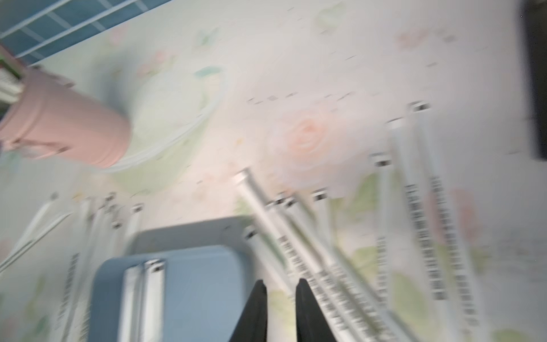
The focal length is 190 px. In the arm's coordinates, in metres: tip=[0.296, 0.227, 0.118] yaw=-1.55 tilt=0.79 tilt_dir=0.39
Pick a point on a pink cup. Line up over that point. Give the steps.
Pink cup: at (55, 121)
Spot straight below the gripper: (313, 260)
Offset right in the picture ≈ -0.292 m
Offset up in the picture ≈ 0.146 m
Picture right, in the arm's axes = (cos(yaw), sin(yaw)) = (cos(-1.55), sin(-1.55)) = (0.021, -1.000)
Picture up, in the arm's axes = (-sin(yaw), cos(yaw)) = (1.000, 0.021)
Move = offset right * picture right + offset up * picture up = -0.292 * (0.021, -1.000) + 0.146 * (1.000, 0.021) = (0.140, 0.295) m
Target = tip + move = (0.296, 0.227) + (0.140, 0.295) = (0.436, 0.522) m
Length of the move = sqrt(0.140^2 + 0.295^2) = 0.327 m
Lined up to begin with (within 0.02 m)? 0.327 >= 0.02, so no
